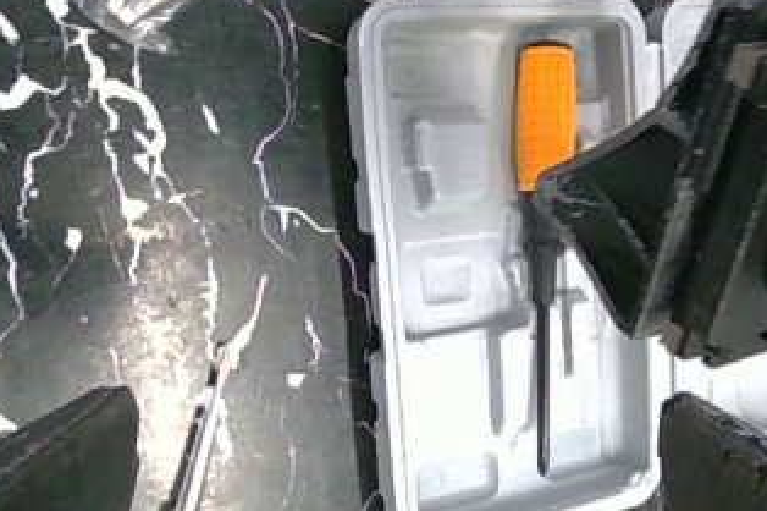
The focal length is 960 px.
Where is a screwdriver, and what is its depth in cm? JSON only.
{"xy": [543, 79], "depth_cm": 35.0}
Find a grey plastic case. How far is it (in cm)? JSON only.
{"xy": [431, 86], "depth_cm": 34.8}
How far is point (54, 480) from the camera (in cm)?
11.5
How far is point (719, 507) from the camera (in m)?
0.120
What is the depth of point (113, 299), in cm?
31.1
